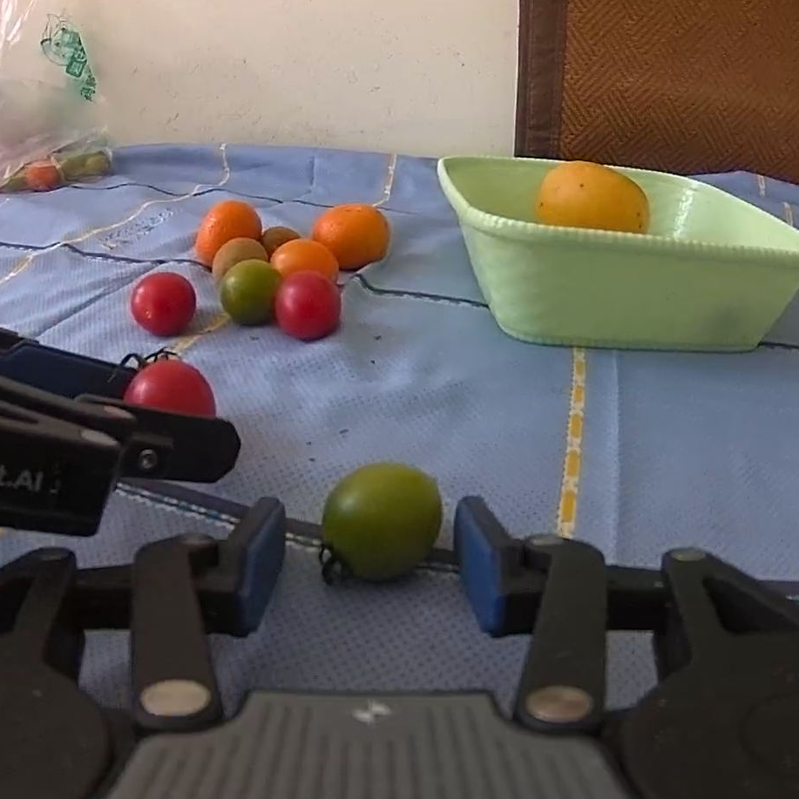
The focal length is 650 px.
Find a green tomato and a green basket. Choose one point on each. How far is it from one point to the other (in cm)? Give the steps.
Green tomato: pixel (382, 517), depth: about 13.8 cm
Green basket: pixel (712, 273), depth: about 23.3 cm
Difference across the image: about 15.1 cm
Depth difference = 23.3 - 13.8 = 9.5 cm
Distance = sqrt(difference across the image^2 + depth difference^2) = sqrt(15.1^2 + 9.5^2) = 17.8 cm
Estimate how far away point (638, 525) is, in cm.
17.0
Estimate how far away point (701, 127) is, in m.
0.436
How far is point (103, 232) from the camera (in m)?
0.407
